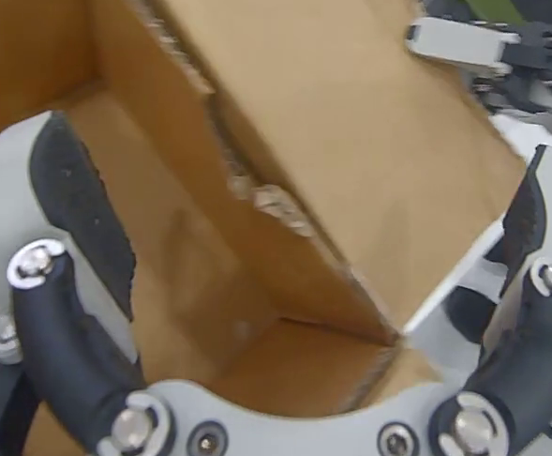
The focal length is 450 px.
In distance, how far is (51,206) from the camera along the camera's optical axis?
0.09 meters

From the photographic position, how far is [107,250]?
0.336 ft

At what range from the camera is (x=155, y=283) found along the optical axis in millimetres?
334

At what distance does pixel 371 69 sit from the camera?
0.22 meters

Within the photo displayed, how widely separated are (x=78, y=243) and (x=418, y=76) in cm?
20.0

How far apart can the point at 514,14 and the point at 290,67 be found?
718mm

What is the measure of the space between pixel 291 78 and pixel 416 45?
0.07 metres

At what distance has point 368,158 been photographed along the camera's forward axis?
22.0cm

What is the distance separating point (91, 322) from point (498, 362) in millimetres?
69

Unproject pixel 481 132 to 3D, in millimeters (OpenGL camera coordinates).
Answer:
(116, 52, -240)

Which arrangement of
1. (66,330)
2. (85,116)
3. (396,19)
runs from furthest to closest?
(85,116), (396,19), (66,330)

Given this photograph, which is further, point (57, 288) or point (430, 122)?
point (430, 122)

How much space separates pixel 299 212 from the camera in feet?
0.69

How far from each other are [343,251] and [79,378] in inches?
5.99

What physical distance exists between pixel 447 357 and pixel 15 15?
112.7cm

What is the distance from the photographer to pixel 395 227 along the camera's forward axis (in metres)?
0.22

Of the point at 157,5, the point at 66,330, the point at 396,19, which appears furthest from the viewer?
the point at 396,19

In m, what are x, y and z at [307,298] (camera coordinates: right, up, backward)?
(0.019, -0.041, -0.281)

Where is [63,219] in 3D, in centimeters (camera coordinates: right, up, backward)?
(-4.2, 0.2, -9.2)

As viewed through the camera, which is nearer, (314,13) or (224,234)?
(314,13)

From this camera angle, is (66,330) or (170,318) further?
(170,318)

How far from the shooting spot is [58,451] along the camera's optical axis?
12.10 inches

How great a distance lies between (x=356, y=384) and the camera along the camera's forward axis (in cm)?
21.9
